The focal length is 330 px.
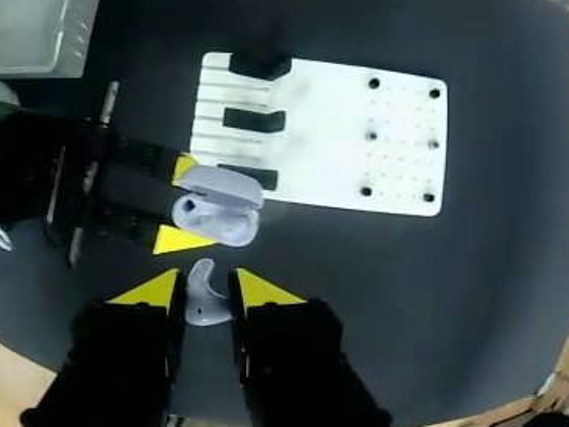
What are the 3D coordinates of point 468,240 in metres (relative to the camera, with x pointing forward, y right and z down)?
(0.374, 0.236, 0.044)

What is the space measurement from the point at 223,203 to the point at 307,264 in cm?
20.7

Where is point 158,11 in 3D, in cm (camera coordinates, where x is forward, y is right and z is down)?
(33.5, -15.2, -25.3)

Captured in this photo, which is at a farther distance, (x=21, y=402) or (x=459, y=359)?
(x=21, y=402)

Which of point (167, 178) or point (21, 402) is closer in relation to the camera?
point (167, 178)

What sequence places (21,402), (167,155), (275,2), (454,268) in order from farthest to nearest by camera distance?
(21,402)
(454,268)
(275,2)
(167,155)

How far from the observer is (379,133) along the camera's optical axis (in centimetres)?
35.3

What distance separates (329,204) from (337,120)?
92 millimetres

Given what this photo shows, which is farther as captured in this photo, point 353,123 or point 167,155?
point 353,123

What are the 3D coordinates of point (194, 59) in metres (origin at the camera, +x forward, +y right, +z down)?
(0.344, -0.102, -0.179)

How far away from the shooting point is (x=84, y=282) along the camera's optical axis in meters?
0.369

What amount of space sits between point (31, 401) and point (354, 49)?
6.895ft

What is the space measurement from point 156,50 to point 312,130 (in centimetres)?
21.2

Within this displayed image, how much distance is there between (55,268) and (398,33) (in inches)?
21.33

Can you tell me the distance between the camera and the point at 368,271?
14.78 inches

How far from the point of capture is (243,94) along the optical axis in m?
0.344

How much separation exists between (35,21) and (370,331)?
653mm

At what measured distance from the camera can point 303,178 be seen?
35.6 centimetres

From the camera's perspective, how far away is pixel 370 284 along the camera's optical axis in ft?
1.238

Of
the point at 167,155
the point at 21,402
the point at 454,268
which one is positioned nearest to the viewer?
the point at 167,155

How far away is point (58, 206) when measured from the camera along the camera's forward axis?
179 millimetres

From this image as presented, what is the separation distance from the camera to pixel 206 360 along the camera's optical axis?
384 mm

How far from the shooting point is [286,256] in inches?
14.64
